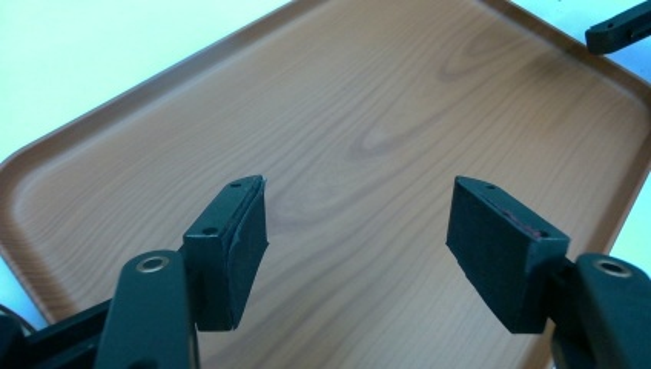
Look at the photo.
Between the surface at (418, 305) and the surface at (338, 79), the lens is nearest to the surface at (418, 305).
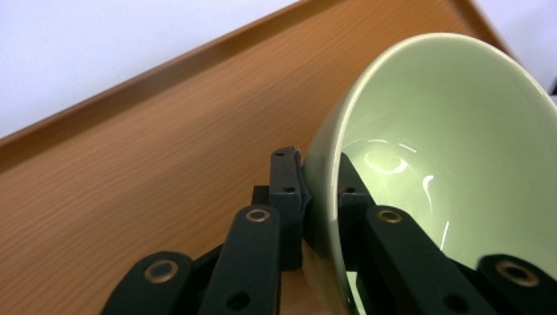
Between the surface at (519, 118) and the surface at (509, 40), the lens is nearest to the surface at (519, 118).
